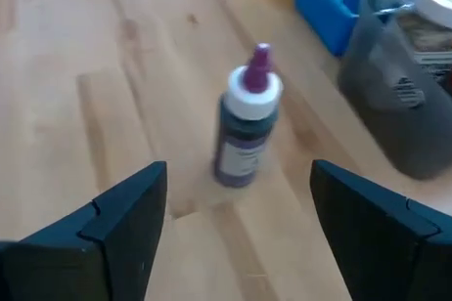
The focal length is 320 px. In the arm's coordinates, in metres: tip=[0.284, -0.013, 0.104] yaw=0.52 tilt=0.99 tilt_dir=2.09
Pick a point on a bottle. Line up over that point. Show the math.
Bottle: pixel (249, 100)
Going straight down, the gripper lands at: (230, 260)
Gap right in the image ≈ 0.007 m
Gap up in the image ≈ 0.054 m
Image right, in the arm's axes = (cos(yaw), sin(yaw)) = (cos(0.52), sin(0.52)) = (0.868, 0.497)
Image up, in the arm's axes = (-sin(yaw), cos(yaw)) = (-0.497, 0.868)
Move = gap right * image right + gap up * image up = 0.007 * (0.868, 0.497) + 0.054 * (-0.497, 0.868) = (-0.021, 0.050) m
New position = tip + move = (0.284, -0.013) + (-0.021, 0.050) = (0.263, 0.037) m
Length of the move = sqrt((-0.021)^2 + 0.050^2) = 0.054 m
Lined up before the move (within 0.02 m)? 0.054 >= 0.02, so no
